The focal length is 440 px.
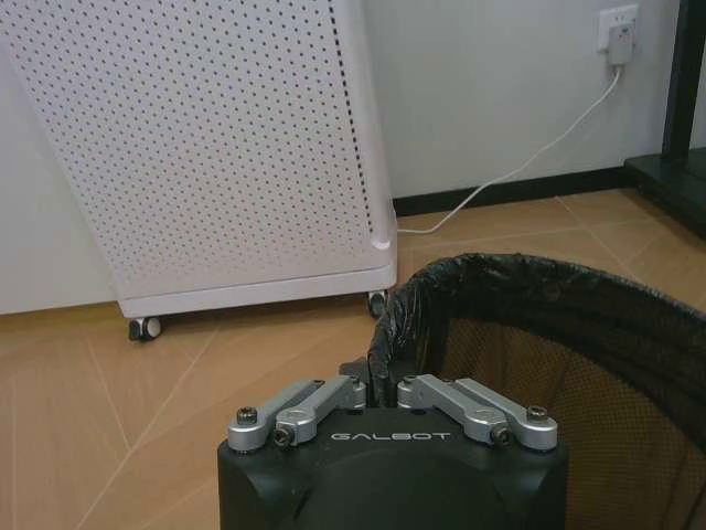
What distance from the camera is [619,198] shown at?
110.2 cm

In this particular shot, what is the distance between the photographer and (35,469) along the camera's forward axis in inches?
24.73

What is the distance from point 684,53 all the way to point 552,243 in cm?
48.4

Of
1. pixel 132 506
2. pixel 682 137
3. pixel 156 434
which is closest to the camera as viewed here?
pixel 132 506

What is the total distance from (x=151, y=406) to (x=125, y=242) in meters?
0.303

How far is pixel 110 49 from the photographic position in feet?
2.126

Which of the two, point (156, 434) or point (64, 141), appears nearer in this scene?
point (156, 434)

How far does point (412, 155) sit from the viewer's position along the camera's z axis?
1.203m

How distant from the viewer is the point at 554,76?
3.505 feet

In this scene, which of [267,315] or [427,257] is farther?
[427,257]

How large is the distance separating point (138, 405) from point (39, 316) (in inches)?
21.72

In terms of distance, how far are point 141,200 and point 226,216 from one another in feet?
0.502

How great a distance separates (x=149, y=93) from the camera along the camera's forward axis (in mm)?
672

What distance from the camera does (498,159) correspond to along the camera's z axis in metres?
1.180

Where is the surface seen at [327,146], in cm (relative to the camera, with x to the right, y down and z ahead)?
(-4.2, -20.0, 68.2)

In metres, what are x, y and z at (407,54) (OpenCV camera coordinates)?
(0.137, -0.553, 1.087)

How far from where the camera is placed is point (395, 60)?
1.097 m
